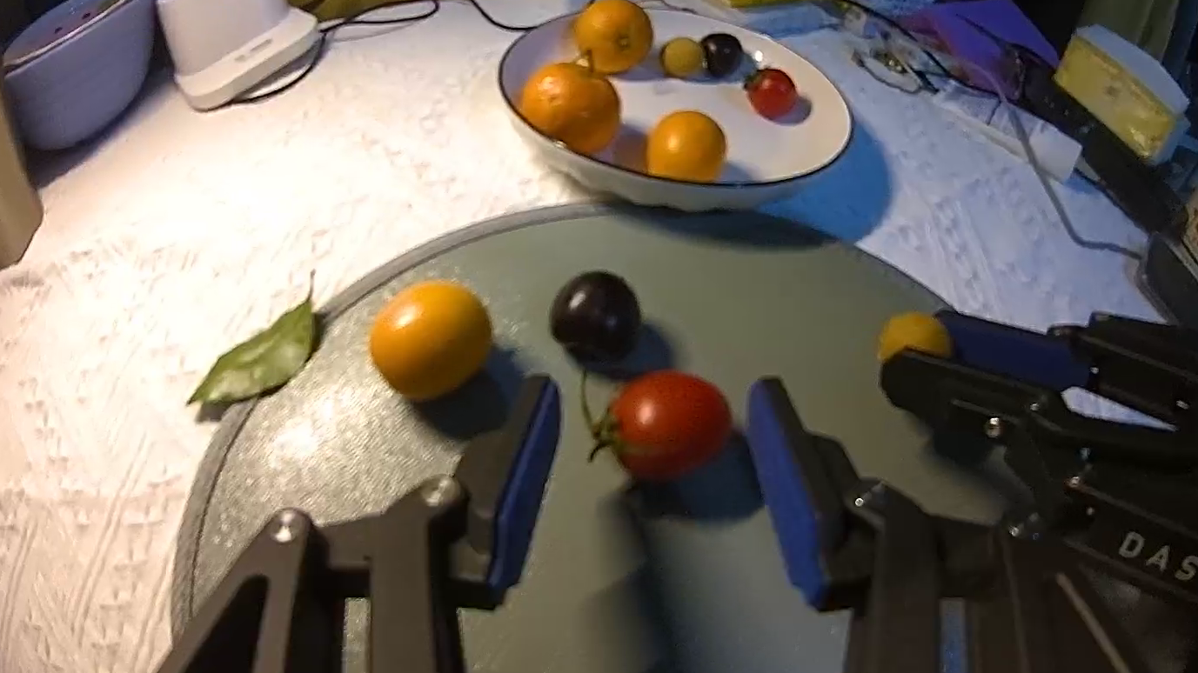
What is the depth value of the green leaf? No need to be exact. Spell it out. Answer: Six inches.
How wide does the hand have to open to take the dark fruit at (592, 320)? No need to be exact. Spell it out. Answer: One inch.
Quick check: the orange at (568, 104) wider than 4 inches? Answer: No.
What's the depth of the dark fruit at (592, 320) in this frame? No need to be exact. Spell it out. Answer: Six inches.
